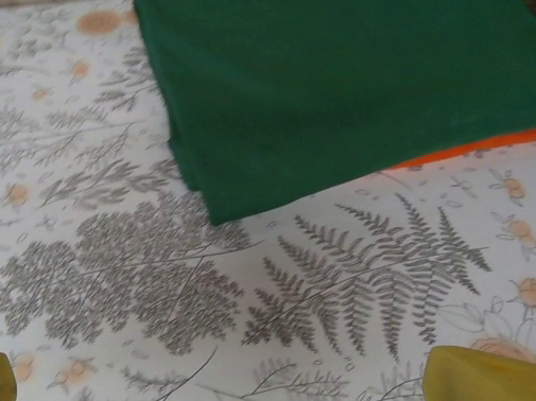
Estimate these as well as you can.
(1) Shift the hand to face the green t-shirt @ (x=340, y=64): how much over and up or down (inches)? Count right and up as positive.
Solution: (3.5, 1.7)
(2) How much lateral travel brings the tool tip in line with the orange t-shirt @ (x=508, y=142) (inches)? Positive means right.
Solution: 8.5
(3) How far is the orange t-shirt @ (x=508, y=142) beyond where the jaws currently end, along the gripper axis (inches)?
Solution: 8.8
